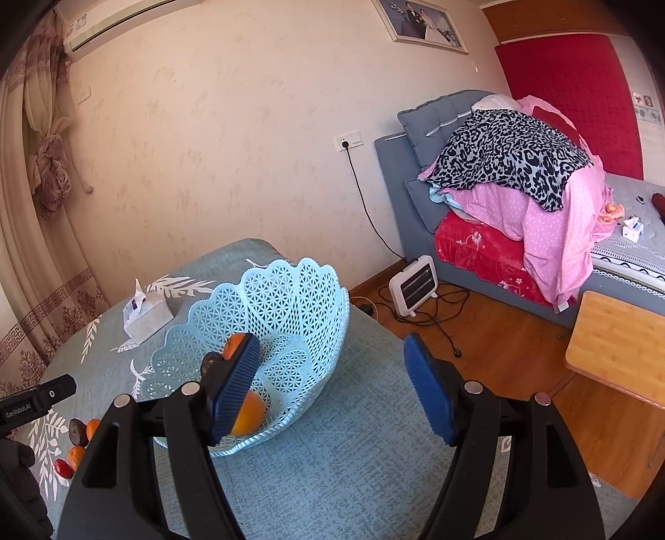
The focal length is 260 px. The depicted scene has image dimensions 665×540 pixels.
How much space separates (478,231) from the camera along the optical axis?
3.540 feet

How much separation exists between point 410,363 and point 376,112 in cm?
163.8

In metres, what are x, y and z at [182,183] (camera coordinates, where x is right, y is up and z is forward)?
(-0.691, 0.419, 1.008)

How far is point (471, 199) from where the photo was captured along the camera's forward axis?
1053mm

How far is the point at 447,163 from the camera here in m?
1.188

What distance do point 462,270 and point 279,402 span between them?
1296mm

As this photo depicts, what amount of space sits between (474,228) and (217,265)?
113.2 cm

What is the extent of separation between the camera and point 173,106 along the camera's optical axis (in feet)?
2.859

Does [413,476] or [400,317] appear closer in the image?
[413,476]

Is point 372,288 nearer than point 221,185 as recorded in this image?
No

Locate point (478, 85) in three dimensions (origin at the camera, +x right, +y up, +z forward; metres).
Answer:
(1.480, 1.859, 1.706)

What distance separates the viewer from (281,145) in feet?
3.850

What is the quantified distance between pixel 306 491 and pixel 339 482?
23 millimetres

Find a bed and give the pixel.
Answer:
(631, 249)

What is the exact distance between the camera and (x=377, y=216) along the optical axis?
60.18 inches

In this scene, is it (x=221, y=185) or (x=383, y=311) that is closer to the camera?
(x=221, y=185)

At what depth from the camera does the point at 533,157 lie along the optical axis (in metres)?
0.680

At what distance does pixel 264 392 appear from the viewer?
19.9 centimetres
